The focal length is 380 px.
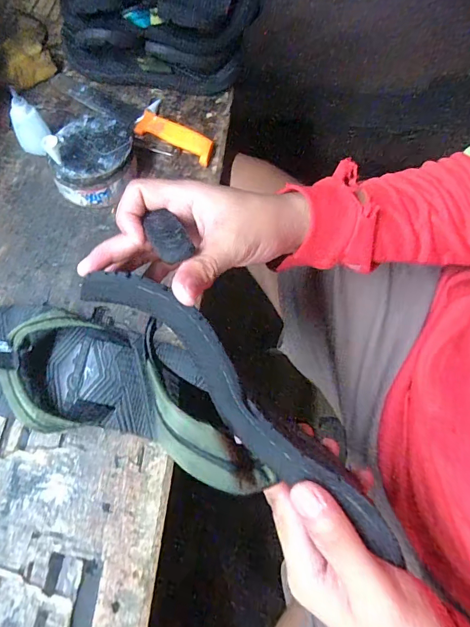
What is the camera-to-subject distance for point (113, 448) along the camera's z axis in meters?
0.38

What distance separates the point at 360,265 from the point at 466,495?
0.570ft

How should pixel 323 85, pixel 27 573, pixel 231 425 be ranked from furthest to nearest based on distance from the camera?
pixel 323 85, pixel 27 573, pixel 231 425

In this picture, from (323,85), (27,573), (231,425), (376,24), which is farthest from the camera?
(323,85)

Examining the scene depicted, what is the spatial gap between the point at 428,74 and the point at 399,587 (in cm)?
49.2

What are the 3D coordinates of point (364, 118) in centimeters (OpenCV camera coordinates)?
(17.2, -27.6, 52.4)

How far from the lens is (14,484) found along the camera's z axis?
0.36 metres

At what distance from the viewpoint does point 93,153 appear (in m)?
0.39

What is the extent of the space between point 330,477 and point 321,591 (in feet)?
0.20

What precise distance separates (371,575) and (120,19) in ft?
1.85

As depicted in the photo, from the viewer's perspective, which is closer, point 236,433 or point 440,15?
point 236,433

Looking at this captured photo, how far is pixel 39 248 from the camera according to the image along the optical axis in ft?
1.36

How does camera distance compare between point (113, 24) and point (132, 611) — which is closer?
point (132, 611)

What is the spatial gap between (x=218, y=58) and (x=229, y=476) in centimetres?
48.3

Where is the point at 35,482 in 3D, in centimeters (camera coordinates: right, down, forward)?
(-18.7, 14.7, 36.2)

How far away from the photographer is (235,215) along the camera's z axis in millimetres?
256

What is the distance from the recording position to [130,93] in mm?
492

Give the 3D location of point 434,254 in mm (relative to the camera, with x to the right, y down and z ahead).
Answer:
(169, -60, 371)

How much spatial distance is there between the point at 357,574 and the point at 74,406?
234 millimetres

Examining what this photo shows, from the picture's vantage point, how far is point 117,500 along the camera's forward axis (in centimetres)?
37.0

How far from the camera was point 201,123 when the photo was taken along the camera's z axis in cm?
49.0

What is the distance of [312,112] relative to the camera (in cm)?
52.4

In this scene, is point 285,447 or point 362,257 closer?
point 285,447
